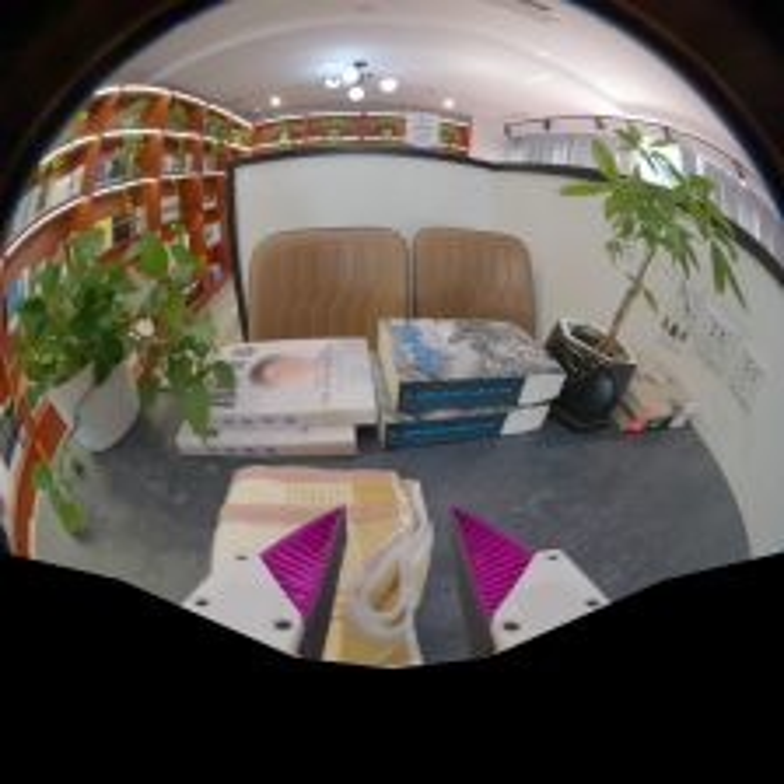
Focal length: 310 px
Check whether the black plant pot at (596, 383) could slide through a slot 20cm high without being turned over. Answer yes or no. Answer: Yes
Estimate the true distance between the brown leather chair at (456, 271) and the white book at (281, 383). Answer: 69.4cm
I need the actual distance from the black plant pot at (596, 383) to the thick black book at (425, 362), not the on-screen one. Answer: 21.8cm
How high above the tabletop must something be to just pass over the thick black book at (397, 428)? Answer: 4.4cm
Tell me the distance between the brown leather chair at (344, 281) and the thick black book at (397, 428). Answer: 54.5cm
